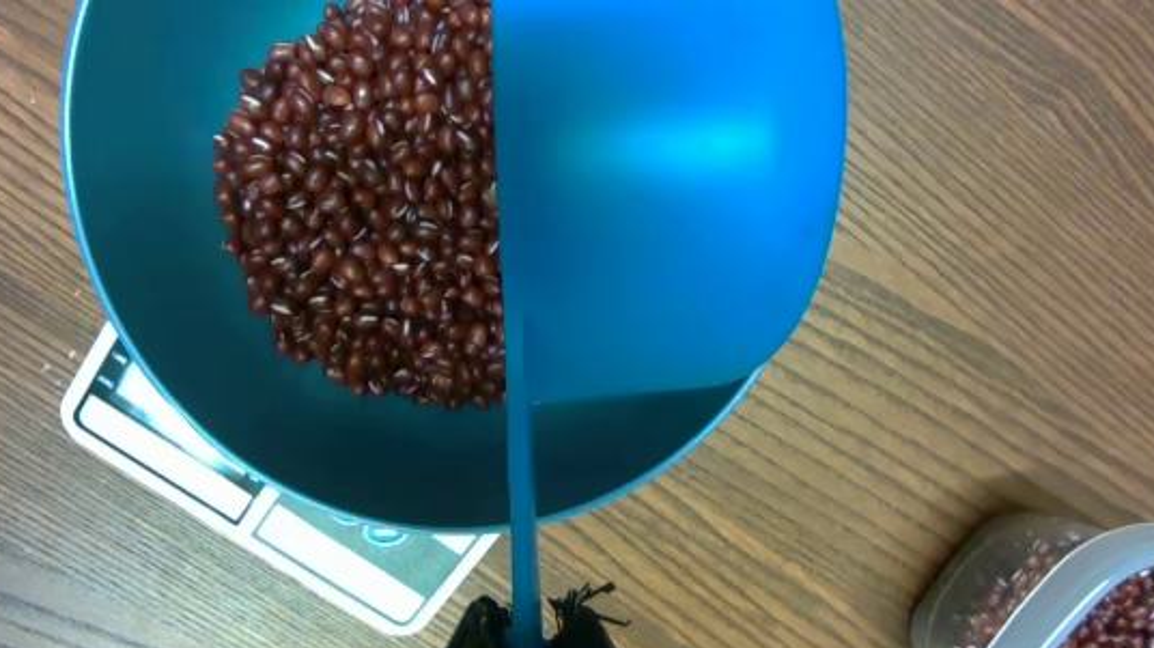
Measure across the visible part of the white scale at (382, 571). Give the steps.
Physical span: about 15.2 cm
Opposite edges: (73, 384), (453, 591)
Span in the image = sqrt((453 - 73)^2 + (591 - 384)^2) = 433 px
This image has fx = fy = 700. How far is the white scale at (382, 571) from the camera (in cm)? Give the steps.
Distance from the camera = focal length * physical span / span in the image = 700 * 15.2 / 433 = 24.6 cm
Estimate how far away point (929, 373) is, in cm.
27.8
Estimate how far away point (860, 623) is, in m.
0.298
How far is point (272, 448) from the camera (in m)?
0.173
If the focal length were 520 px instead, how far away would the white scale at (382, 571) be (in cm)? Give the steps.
Distance from the camera = focal length * physical span / span in the image = 520 * 15.2 / 433 = 18.3 cm
